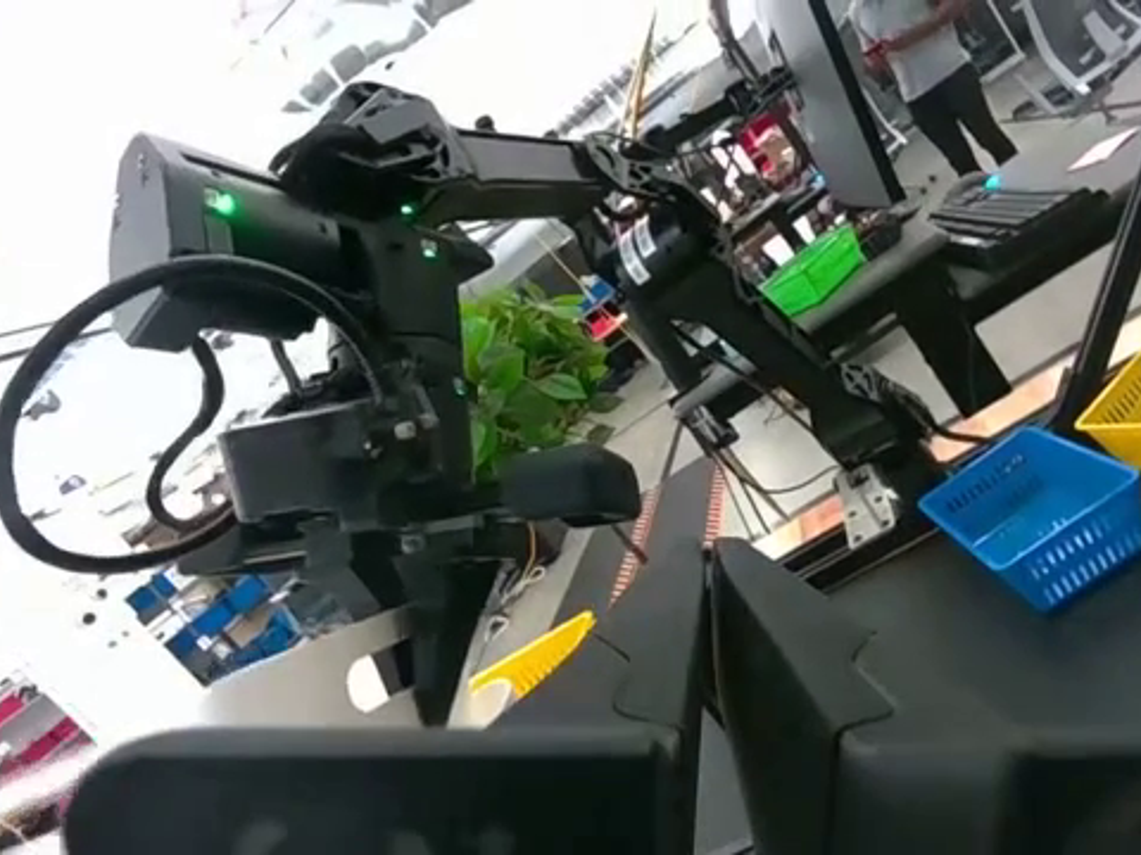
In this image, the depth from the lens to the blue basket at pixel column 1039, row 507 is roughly 62 cm.
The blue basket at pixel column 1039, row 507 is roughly 13 cm across.
